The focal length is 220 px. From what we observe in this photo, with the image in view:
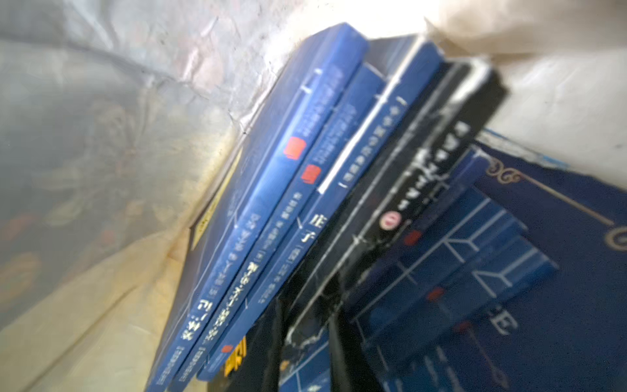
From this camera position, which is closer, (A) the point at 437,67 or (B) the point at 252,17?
(A) the point at 437,67

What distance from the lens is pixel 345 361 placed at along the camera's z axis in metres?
0.066

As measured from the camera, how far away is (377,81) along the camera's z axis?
6.2 cm

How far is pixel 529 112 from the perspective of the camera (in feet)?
0.349

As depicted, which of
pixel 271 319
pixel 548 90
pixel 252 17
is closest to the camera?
pixel 271 319

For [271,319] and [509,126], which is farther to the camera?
[509,126]

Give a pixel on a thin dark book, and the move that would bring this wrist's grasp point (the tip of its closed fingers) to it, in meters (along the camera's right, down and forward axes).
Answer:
(389, 190), offset (0.023, -0.051, -0.033)

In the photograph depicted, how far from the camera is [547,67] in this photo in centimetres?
10.3

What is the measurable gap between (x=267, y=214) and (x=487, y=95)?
0.068m

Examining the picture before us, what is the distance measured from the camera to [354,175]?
67 millimetres

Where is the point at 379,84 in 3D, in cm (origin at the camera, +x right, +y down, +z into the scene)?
(2.1, -2.8, 6.3)

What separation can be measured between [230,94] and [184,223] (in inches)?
4.54

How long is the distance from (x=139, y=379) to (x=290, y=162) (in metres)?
0.162

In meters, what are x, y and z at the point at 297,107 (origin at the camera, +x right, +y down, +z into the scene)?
(-0.003, -0.022, 0.062)

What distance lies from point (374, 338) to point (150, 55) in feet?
0.600

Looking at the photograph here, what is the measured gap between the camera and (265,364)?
0.209 ft

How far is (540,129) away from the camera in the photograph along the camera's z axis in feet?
0.337

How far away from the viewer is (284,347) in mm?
88
